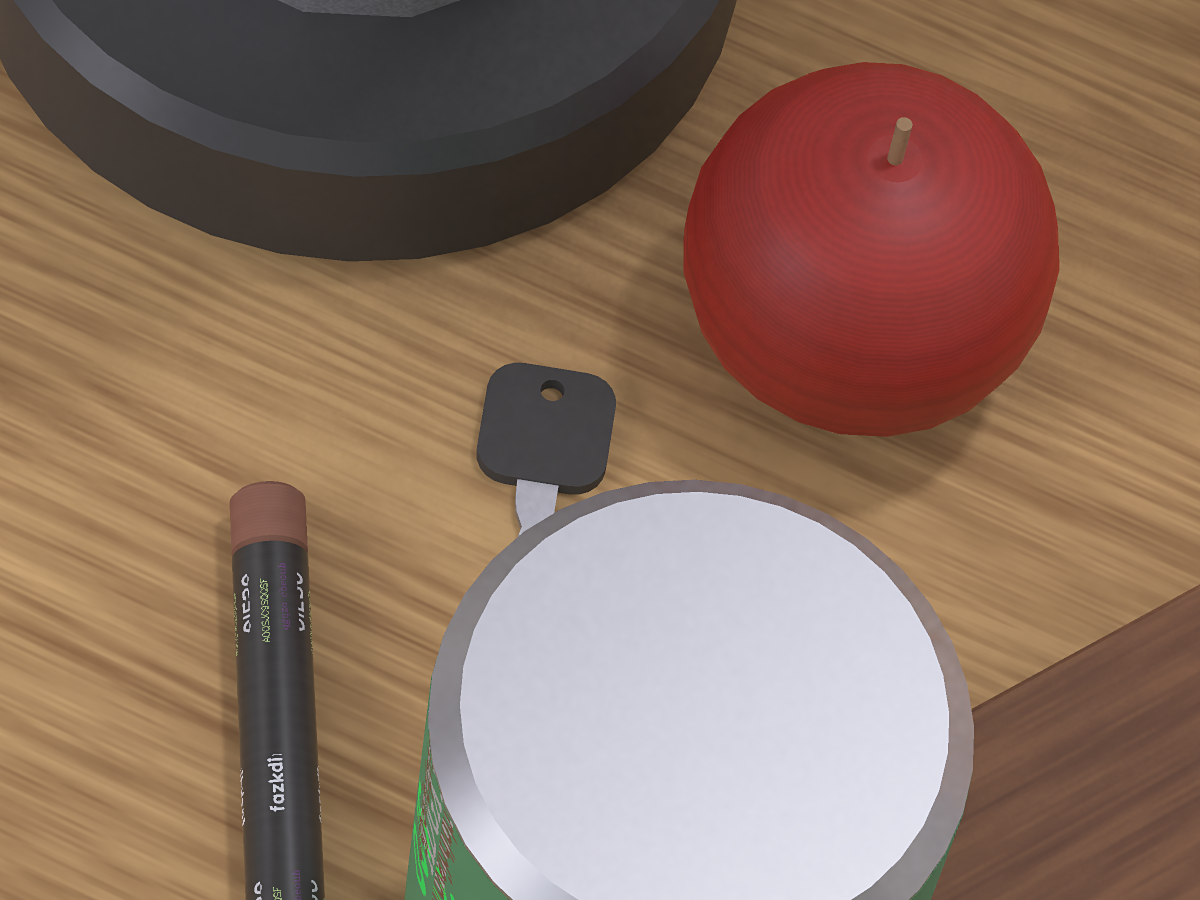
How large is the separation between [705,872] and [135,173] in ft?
0.68

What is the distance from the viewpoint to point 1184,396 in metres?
0.78

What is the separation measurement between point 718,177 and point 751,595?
0.13 m

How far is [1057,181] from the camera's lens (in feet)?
2.60

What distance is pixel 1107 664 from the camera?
2.368 feet

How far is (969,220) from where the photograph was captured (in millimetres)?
726

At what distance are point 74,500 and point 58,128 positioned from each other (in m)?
0.07

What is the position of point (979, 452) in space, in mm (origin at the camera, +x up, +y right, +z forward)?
(0, 63, 767)

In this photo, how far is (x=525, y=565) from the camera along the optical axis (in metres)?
0.63

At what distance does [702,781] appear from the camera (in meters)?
0.61

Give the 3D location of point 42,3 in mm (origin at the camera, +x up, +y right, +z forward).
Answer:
(73, -91, 754)

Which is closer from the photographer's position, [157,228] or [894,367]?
[894,367]

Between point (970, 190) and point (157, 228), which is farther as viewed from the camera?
point (157, 228)

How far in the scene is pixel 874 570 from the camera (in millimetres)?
631

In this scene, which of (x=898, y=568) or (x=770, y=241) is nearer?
(x=898, y=568)

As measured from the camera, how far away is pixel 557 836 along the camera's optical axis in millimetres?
608

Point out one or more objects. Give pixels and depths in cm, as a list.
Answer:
- key (545, 435): 75.9 cm

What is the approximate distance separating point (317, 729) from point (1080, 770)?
0.397 feet
